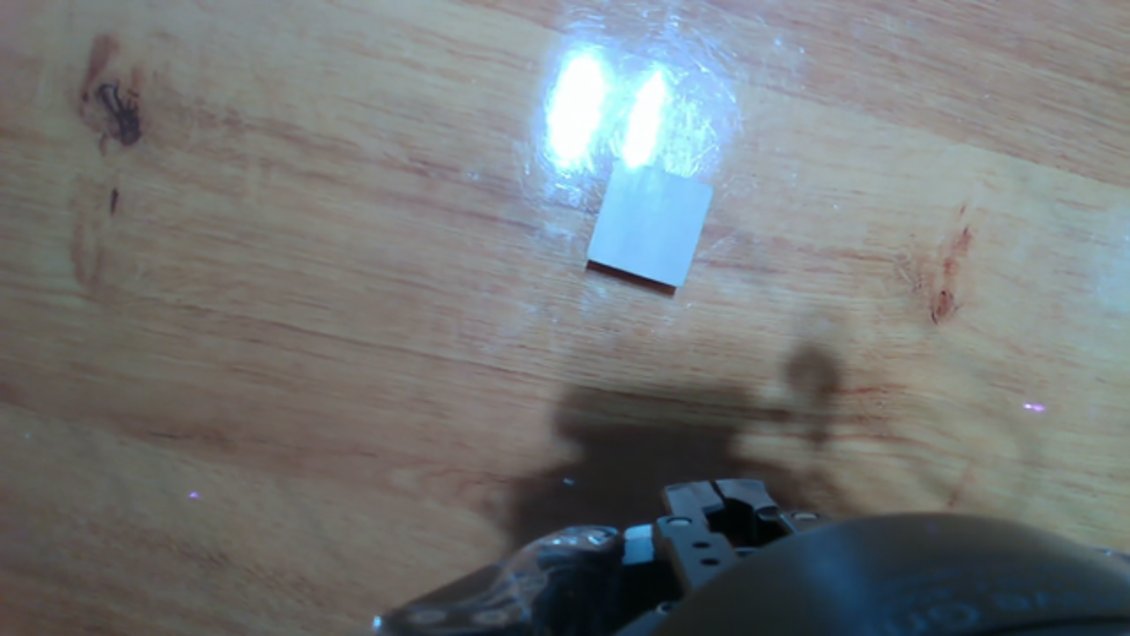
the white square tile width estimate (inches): 1.9
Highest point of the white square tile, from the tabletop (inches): 1.8
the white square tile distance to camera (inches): 14.9
